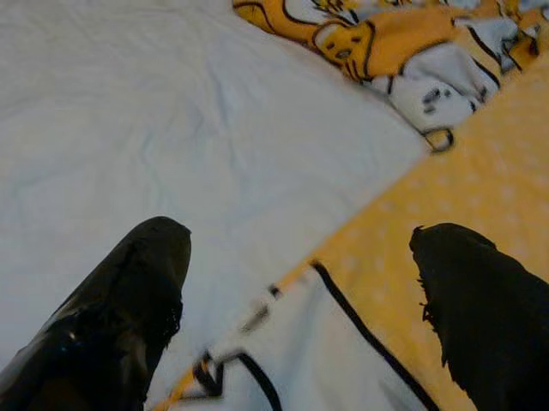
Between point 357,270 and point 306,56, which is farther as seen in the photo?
point 306,56

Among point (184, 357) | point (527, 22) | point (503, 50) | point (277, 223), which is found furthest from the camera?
point (527, 22)

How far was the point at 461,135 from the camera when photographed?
34.3 centimetres

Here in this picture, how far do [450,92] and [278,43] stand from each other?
268 millimetres

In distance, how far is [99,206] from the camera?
306 mm

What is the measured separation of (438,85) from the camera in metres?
0.395

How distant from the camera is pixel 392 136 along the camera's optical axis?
0.382 m

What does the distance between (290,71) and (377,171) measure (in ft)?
0.710

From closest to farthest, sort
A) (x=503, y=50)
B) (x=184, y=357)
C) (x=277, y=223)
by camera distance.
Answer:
(x=184, y=357) → (x=277, y=223) → (x=503, y=50)

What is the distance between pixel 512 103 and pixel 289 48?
305 millimetres

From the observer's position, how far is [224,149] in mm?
364

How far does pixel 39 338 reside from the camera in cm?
6.0

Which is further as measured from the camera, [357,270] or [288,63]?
[288,63]

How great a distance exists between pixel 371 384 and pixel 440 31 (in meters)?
0.406

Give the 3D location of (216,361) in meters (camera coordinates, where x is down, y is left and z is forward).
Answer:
(0.100, 0.038, 0.214)

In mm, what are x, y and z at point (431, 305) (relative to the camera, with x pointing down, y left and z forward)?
(28, -41, 92)

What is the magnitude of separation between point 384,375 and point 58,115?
0.417m

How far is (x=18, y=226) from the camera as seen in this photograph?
289 millimetres

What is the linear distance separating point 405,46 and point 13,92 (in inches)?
18.91

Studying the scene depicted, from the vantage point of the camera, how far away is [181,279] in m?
0.091

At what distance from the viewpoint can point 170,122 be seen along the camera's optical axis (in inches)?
15.36

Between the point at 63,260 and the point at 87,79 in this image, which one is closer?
the point at 63,260

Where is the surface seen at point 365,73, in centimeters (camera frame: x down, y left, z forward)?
(-16.1, -11.0, 43.3)
